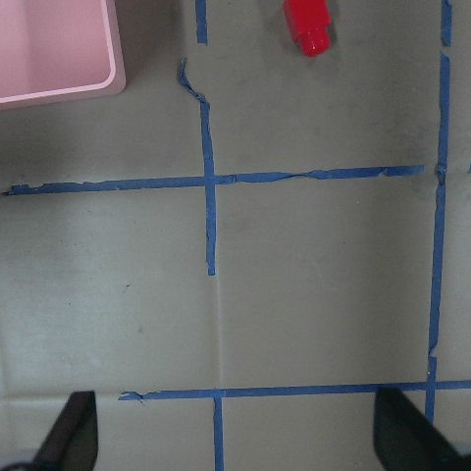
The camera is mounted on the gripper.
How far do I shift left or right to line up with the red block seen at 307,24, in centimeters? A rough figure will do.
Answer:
Right by 9 cm
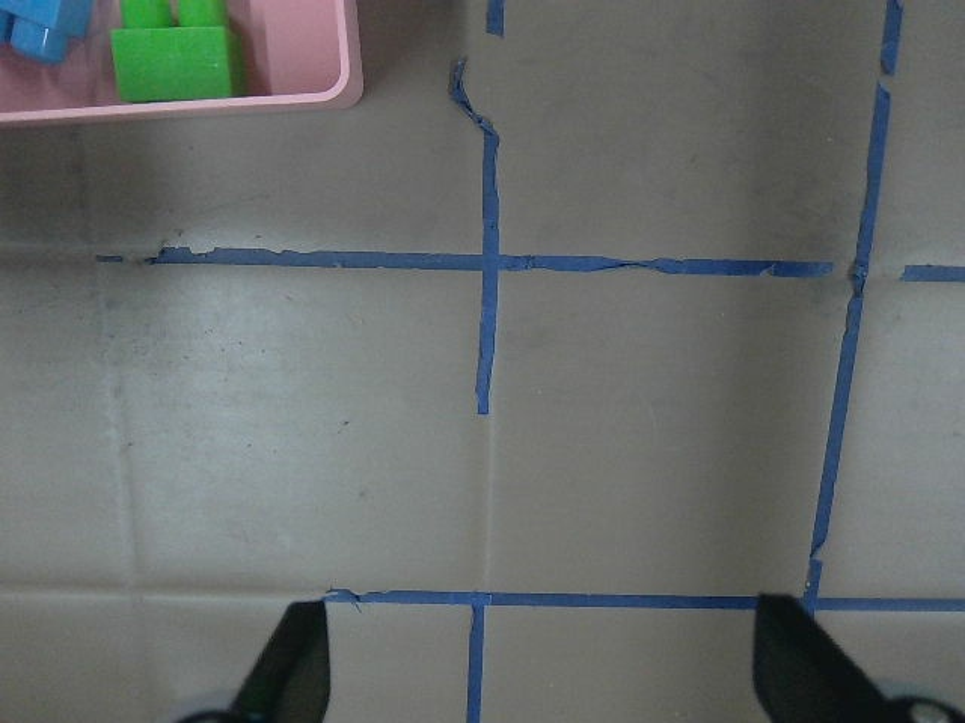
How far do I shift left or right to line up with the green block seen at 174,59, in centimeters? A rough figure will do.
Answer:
Left by 19 cm
